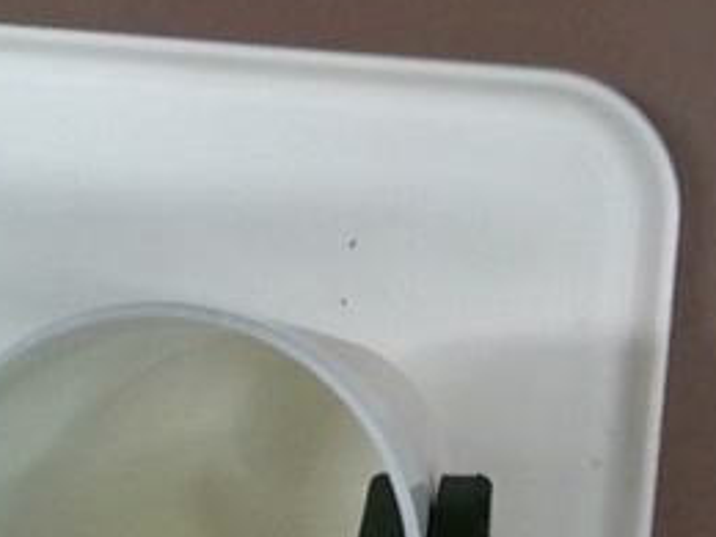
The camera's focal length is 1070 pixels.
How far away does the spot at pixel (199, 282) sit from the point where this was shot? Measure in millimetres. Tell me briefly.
The spot at pixel (199, 282) sits about 278 mm away.

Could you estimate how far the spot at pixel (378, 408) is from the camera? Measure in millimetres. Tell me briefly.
167 mm, roughly.

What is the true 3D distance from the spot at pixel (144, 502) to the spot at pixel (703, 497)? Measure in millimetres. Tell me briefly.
Just about 128 mm.

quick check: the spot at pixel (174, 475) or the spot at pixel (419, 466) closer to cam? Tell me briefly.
The nearer one is the spot at pixel (419, 466).

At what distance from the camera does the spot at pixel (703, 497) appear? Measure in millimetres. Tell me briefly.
Estimated at 255 mm.

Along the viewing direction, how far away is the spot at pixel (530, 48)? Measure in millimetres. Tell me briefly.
I'd estimate 261 mm.

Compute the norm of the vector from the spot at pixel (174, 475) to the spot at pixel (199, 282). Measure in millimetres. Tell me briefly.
I'd say 59 mm.

